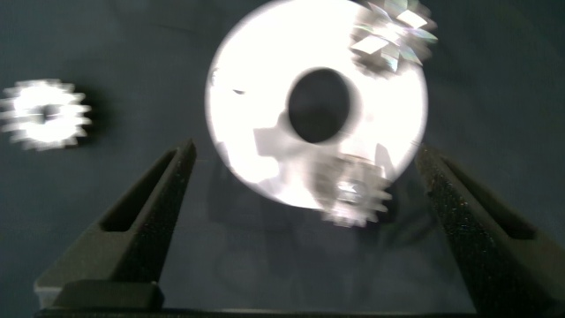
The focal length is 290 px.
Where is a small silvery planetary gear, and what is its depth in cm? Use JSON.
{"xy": [44, 114], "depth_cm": 17.3}
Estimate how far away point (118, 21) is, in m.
0.18
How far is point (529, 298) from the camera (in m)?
0.07
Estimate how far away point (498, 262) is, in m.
0.07
